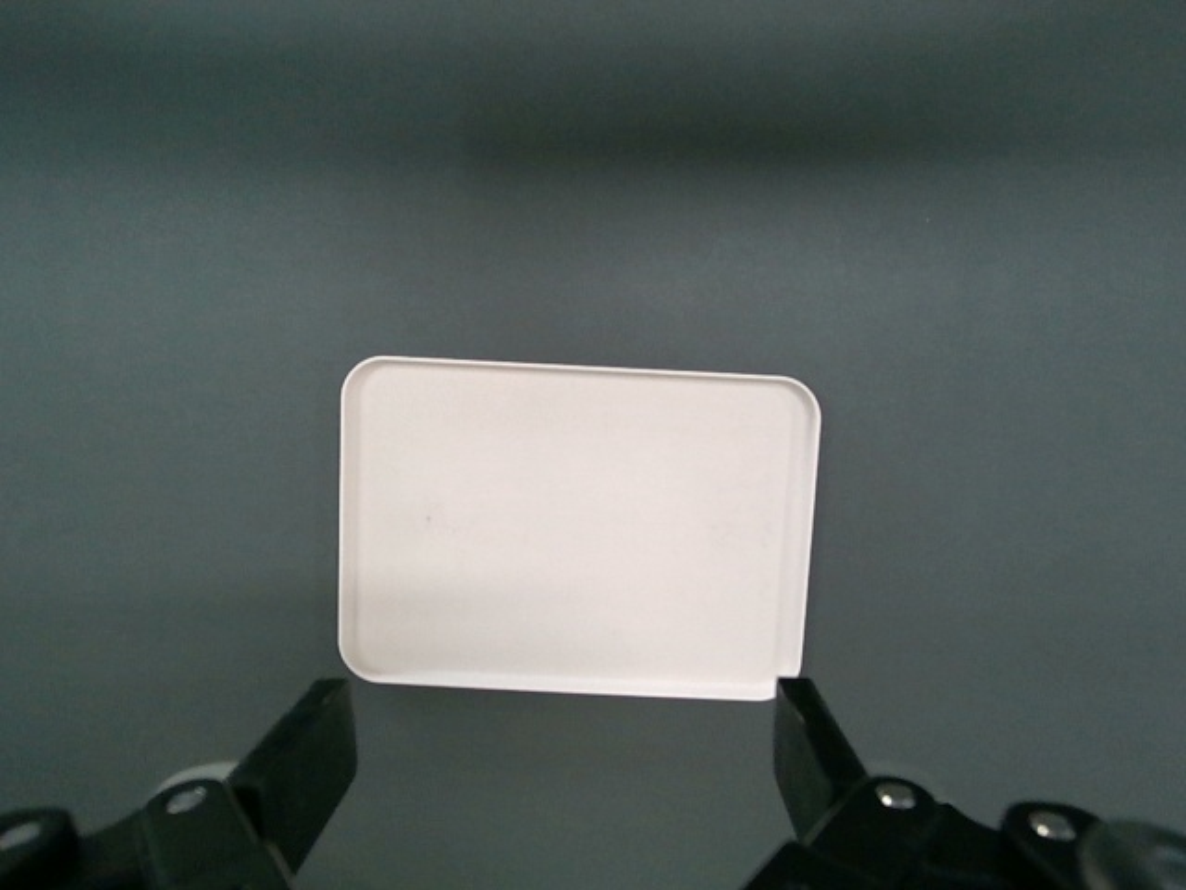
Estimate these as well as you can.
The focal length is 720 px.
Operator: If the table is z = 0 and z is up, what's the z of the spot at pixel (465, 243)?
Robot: Relative to the table, the height of the spot at pixel (465, 243) is 0.000m.
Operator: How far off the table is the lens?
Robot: The camera is 0.568m above the table.
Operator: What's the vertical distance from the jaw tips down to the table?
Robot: The tool tip's height over the table is 0.420m.
